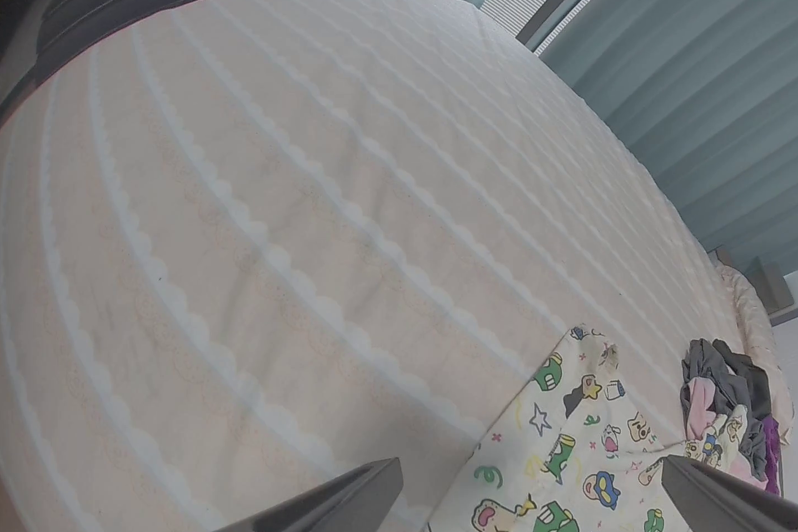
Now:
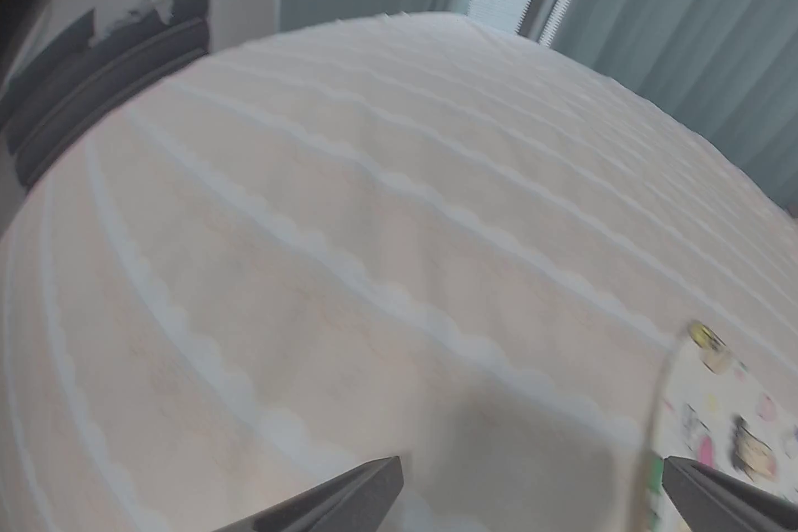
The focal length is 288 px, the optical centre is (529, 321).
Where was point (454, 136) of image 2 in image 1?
[418, 123]
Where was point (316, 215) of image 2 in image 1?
[318, 152]
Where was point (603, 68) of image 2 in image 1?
[581, 88]
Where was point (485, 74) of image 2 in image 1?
[463, 75]
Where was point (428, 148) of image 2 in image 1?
[397, 127]
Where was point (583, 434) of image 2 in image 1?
[436, 307]
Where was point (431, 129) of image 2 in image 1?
[403, 114]
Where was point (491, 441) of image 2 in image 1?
[382, 289]
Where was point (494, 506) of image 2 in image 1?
[374, 320]
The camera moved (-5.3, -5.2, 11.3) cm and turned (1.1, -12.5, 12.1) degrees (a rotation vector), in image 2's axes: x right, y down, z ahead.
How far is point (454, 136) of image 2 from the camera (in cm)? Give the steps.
In image 1: (418, 123)
Lens distortion: too large to triangulate
Depth ≈ 22.3 cm
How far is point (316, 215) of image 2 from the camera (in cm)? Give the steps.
In image 1: (318, 152)
Lens distortion: too large to triangulate
Depth ≈ 13.7 cm
